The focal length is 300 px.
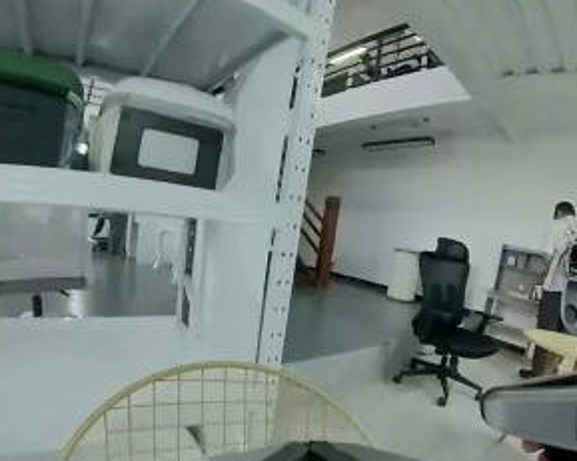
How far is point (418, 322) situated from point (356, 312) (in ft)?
3.18

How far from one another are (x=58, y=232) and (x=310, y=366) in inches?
58.49

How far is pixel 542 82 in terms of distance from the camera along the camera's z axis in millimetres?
2381

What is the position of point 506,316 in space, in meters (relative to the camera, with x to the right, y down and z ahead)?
(2.794, 0.992, 3.234)

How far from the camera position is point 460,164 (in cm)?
414.2

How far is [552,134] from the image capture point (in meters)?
3.20

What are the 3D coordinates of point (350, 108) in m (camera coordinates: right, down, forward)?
(0.861, -1.765, 4.287)

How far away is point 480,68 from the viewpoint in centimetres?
247.7

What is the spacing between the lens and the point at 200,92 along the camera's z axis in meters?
0.68

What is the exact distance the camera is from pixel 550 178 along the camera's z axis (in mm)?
3173

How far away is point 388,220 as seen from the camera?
4.98 metres

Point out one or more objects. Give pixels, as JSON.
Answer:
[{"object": "basket", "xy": [180, 422]}]

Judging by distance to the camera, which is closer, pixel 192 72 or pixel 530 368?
pixel 192 72

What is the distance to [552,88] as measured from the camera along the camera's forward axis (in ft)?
7.60

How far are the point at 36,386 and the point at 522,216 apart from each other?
4618 mm

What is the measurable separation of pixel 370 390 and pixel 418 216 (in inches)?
132.36

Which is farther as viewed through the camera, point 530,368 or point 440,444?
point 530,368

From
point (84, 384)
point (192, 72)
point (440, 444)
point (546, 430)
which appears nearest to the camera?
point (546, 430)
